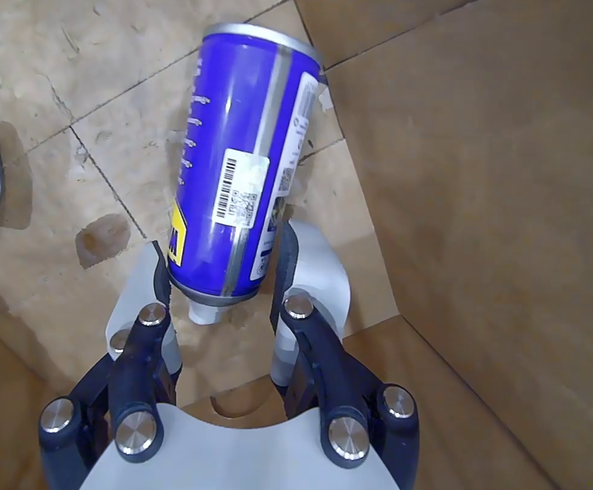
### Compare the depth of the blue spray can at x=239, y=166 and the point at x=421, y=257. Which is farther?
point at x=421, y=257

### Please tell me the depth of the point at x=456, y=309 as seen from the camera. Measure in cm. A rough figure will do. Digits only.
12

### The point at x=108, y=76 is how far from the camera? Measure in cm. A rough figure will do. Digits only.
11

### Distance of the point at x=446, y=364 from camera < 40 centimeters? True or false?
true

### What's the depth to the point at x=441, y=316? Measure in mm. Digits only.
138

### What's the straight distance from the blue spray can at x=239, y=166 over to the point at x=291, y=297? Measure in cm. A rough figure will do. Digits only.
5

